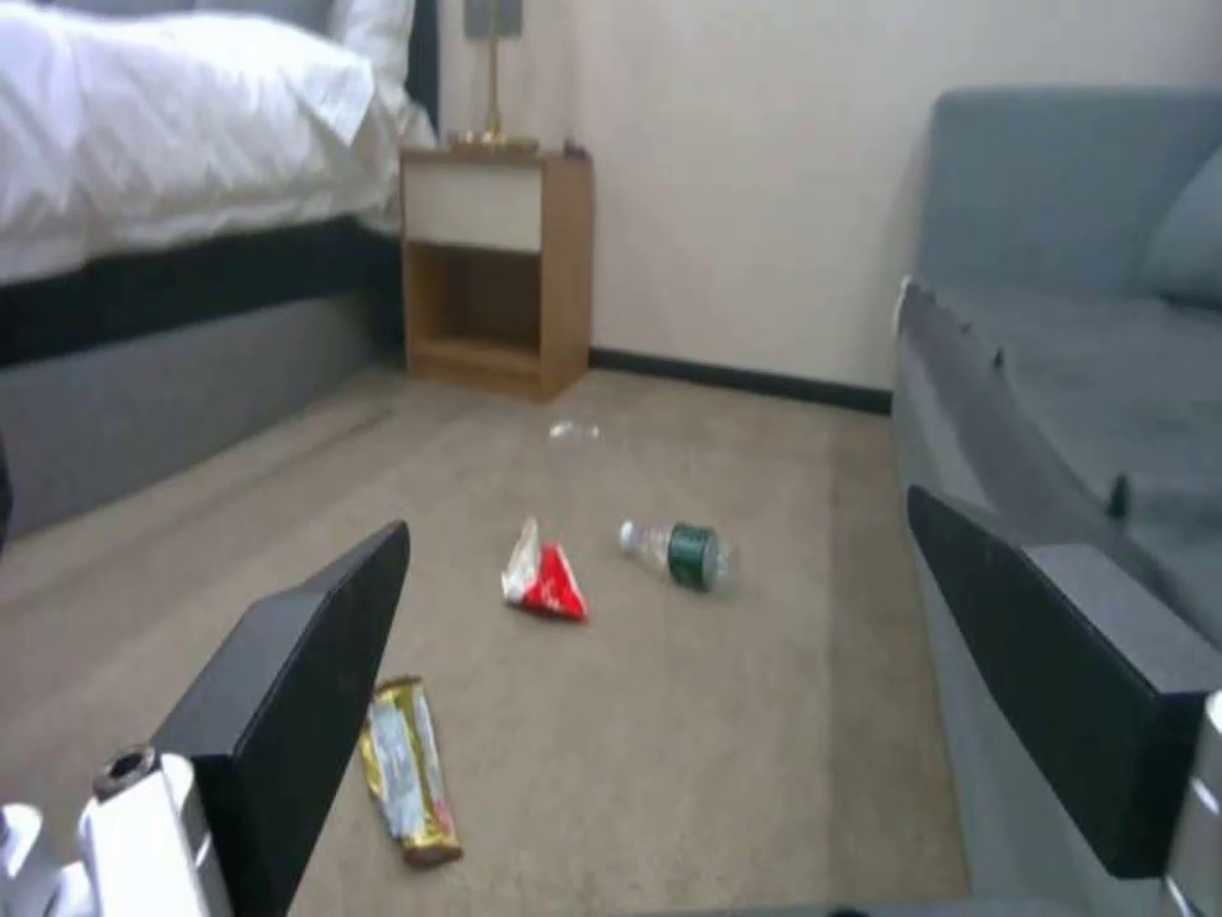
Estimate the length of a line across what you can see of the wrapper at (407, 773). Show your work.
Real span ≈ 6.6 cm
Edge pixels: (367, 782), (440, 766)
Span in pixels = sqrt((440 - 367)^2 + (782 - 766)^2) = 75 px
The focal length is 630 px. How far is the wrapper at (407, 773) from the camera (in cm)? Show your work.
Distance = focal length * real span / span in pixels = 630 * 6.6 / 75 = 55.4 cm
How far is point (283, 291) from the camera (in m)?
1.344
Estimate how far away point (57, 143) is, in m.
0.854
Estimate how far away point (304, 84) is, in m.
1.254
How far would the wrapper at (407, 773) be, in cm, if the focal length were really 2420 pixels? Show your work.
Distance = focal length * real span / span in pixels = 2420 * 6.6 / 75 = 213.0 cm
